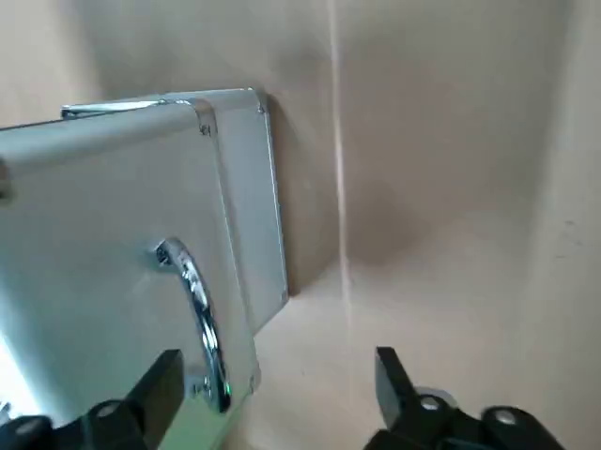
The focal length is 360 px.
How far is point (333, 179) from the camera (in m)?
0.351
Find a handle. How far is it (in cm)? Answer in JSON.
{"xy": [172, 255], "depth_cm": 24.5}
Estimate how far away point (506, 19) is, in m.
0.238
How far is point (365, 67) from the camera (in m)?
0.296
